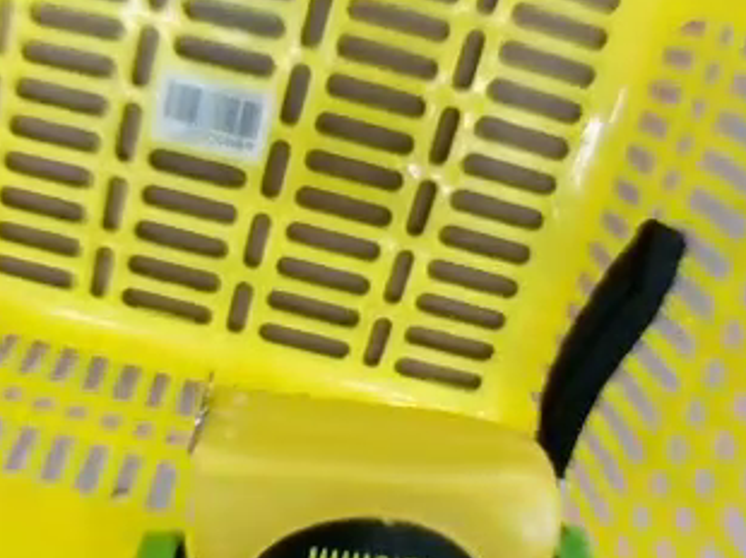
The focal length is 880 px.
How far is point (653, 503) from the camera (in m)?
0.233
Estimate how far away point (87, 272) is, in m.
0.296
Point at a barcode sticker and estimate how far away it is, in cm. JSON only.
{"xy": [200, 114], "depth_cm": 27.2}
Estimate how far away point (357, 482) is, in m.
0.115
